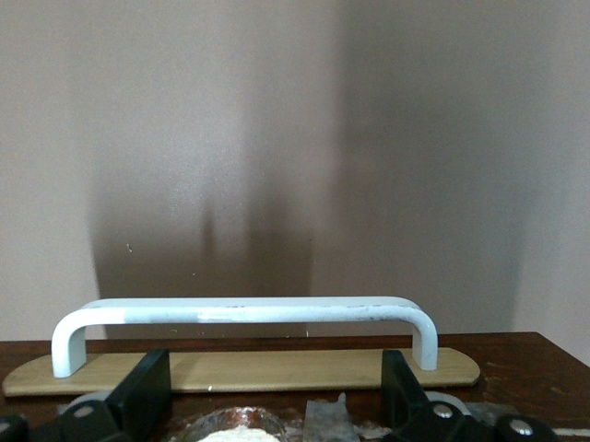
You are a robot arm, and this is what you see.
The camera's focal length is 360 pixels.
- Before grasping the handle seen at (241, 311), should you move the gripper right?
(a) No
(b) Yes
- (a) No
